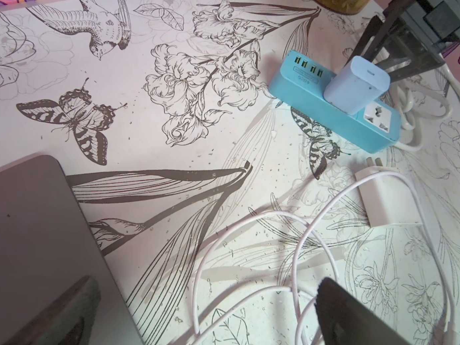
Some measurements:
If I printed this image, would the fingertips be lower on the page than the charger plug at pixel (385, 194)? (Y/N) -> Y.
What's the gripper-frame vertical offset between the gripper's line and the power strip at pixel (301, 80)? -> Up: 5.0cm.
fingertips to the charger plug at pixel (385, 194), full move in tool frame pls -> Right: 18.6cm / down: 4.5cm / forward: 13.2cm.
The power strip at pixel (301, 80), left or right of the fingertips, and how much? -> Right: 10.9cm.
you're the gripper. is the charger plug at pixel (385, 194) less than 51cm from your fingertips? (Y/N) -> Y.
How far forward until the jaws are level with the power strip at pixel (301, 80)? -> 21.2cm.
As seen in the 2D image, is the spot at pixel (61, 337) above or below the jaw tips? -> Below.
